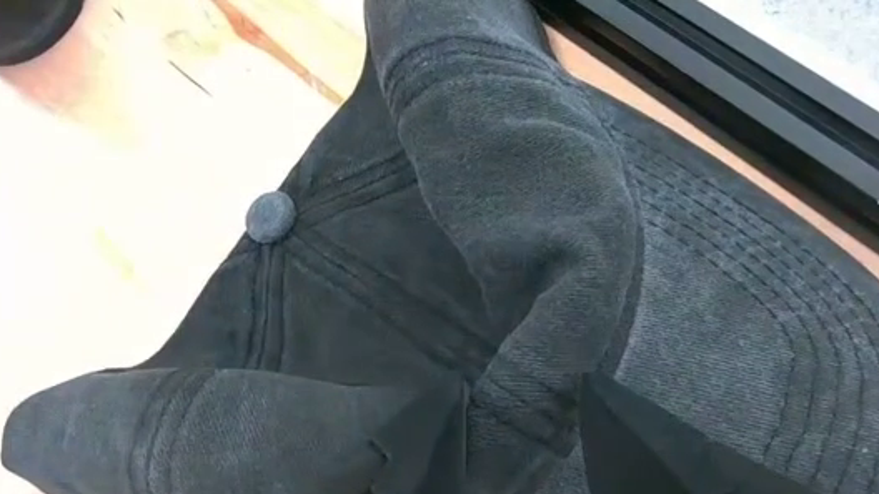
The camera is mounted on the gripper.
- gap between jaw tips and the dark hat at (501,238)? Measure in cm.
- 3.4 centimetres
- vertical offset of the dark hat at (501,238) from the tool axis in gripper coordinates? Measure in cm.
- 2.7 centimetres up
